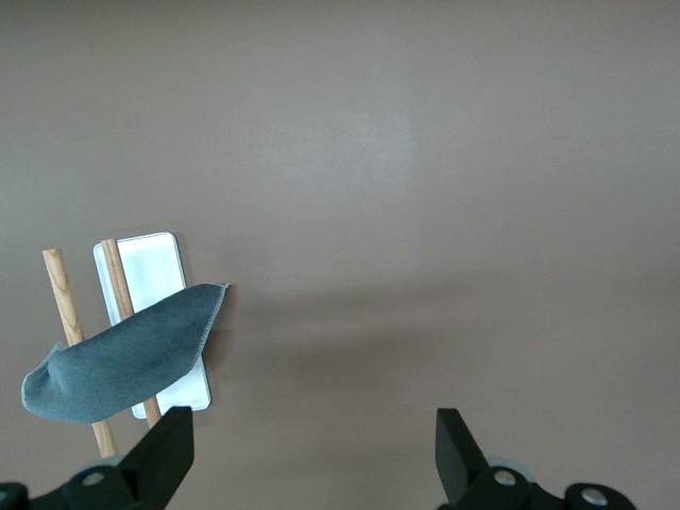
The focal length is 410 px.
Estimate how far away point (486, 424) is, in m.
0.549
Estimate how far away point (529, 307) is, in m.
0.528
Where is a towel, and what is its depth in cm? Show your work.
Location: (86, 381)
Endpoints: (117, 325), (148, 398)
Size in the image = sqrt((148 - 117)**2 + (398 - 325)**2) = 79 px
True size ~ 8.4 cm
Distance from the camera = focal length * true size / size in the image = 410 * 8.4 / 79 = 43.6 cm
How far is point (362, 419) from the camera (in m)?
0.552
